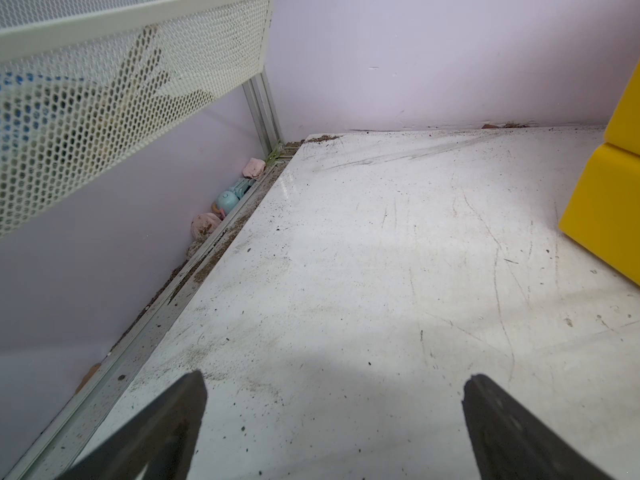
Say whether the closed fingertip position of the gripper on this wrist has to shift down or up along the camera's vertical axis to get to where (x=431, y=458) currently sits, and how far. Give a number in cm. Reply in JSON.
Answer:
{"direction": "down", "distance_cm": 5.9}

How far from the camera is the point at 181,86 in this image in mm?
178

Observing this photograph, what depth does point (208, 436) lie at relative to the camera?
0.174 m

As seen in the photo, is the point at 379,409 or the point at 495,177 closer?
the point at 379,409

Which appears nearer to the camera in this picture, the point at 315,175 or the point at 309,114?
the point at 315,175

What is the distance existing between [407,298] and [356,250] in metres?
0.067

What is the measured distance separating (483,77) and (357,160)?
0.190 meters

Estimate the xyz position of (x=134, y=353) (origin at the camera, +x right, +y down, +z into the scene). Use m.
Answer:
(-0.163, 0.094, 0.252)

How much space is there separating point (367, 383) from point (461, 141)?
0.318 meters

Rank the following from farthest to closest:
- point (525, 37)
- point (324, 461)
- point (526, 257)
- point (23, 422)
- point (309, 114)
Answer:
point (309, 114) > point (525, 37) > point (23, 422) > point (526, 257) > point (324, 461)

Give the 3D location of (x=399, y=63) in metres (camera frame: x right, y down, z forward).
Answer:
(0.109, -0.226, 0.359)

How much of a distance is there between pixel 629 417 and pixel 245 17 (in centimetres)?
32.8

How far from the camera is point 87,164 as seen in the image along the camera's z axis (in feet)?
0.480

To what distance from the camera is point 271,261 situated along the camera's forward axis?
27.0 cm

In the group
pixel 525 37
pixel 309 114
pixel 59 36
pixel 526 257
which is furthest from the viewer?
pixel 309 114

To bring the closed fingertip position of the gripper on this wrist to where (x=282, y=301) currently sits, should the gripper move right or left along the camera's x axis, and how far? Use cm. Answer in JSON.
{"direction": "left", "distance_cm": 3.8}

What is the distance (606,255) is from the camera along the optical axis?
0.180m

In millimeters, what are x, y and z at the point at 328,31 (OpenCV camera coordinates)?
(13, -268, 366)

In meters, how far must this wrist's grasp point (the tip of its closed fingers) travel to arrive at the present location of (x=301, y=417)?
0.092

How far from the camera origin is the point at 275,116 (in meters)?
0.477

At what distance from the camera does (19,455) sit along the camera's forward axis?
0.753 feet

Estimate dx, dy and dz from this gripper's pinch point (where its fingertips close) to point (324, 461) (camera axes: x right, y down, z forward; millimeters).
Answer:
(-4, 66, 56)

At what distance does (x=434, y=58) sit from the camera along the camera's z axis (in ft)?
1.117

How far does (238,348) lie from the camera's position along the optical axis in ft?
0.696

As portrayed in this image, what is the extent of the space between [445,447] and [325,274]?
0.141m

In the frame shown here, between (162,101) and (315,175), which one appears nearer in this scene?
(162,101)

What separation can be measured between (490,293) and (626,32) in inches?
12.36
